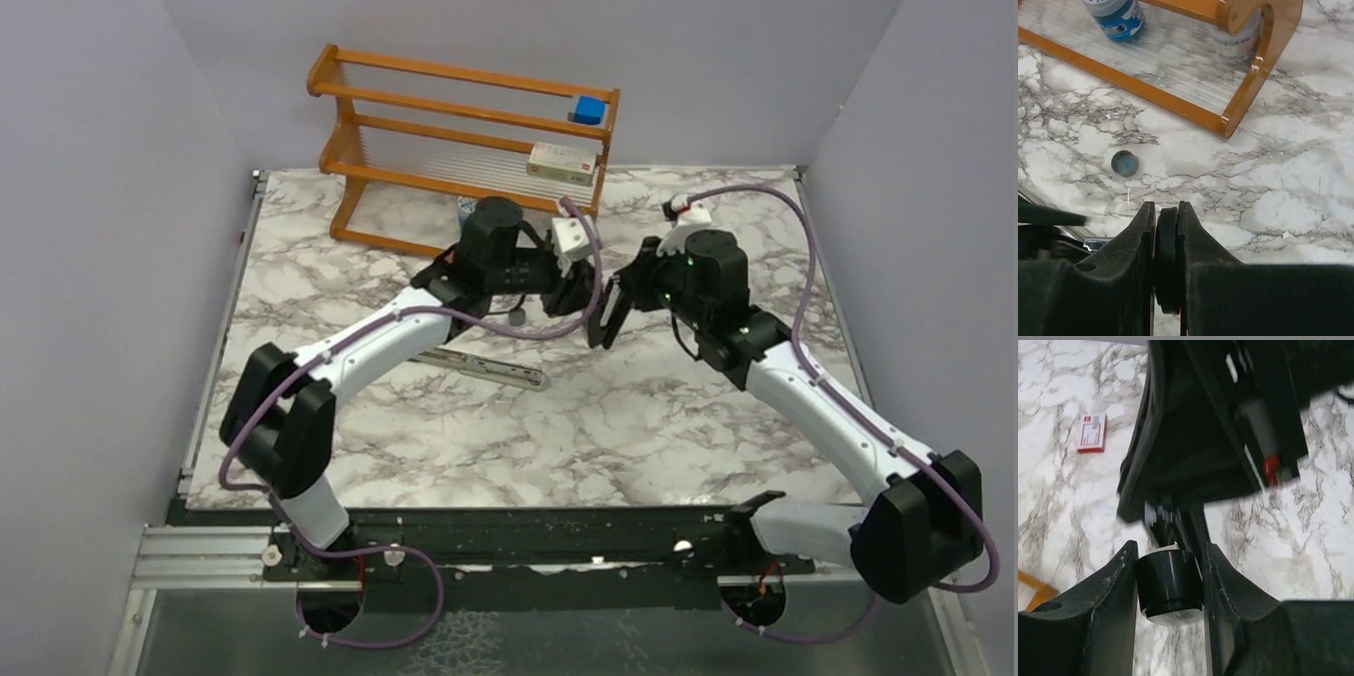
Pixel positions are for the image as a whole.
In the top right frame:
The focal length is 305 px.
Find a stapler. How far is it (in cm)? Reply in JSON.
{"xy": [1166, 242], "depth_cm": 11.0}
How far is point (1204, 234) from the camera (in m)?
0.098
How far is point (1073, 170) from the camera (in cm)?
42.0
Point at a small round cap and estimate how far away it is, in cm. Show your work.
Pixel: (1125, 162)
Opposite edges: (1112, 156), (1137, 170)
Span in the image = √((1137 − 1112)² + (170 − 156)²) = 29 px
Real span ≈ 3.7 cm
Depth = focal length × real span ÷ span in the image = 305 × 3.7 ÷ 29 = 38.9 cm
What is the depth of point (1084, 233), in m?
0.386
